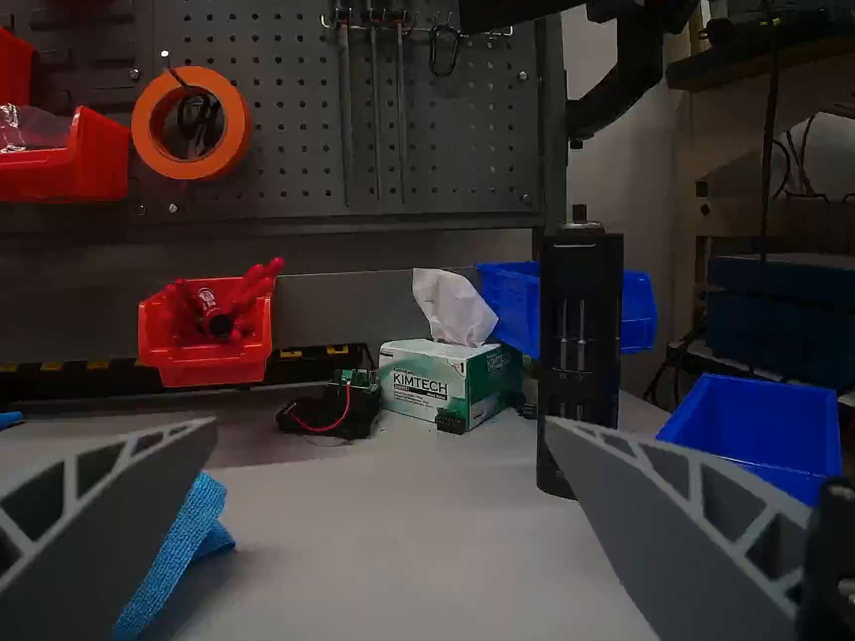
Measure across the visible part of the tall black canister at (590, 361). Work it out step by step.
Physical size ≈ 5.7 cm
Endpoints: (538, 360), (620, 362)
Size in the image = √((620 − 538)² + (362 − 360)²) = 82 px
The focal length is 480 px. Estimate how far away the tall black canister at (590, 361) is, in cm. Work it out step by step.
Depth = focal length × physical size / size in the image = 480 × 5.7 / 82 = 33.4 cm
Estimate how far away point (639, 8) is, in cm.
30.8
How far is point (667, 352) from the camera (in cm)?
72.4
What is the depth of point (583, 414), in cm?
33.7
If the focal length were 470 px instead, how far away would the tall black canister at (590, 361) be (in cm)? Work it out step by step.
Depth = focal length × physical size / size in the image = 470 × 5.7 / 82 = 32.7 cm
